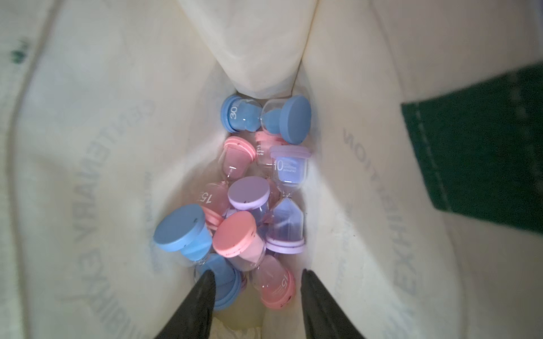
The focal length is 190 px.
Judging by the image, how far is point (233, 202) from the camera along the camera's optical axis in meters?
0.19

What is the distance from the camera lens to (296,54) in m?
0.14

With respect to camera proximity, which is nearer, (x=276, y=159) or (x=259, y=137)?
(x=276, y=159)

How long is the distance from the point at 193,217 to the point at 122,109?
89 mm

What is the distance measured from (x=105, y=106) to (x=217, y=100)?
0.393 feet

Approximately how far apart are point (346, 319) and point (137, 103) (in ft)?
0.46

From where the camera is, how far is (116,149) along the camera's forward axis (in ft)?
0.36

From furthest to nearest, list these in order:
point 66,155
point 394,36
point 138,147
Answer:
point 138,147
point 66,155
point 394,36

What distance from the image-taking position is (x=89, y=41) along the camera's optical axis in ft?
0.25

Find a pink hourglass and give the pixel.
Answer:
(275, 286)

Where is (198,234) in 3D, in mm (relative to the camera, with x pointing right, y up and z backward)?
(-54, -48, -154)

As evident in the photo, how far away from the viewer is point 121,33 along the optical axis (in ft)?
0.28

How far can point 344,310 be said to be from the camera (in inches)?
4.94

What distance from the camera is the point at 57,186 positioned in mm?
85

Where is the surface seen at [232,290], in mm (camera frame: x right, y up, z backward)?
(-31, -107, -181)

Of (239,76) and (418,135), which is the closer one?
(418,135)

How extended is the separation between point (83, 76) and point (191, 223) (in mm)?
108

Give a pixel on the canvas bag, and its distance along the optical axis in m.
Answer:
[87,146], 0.093 m

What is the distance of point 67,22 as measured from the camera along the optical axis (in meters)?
0.07
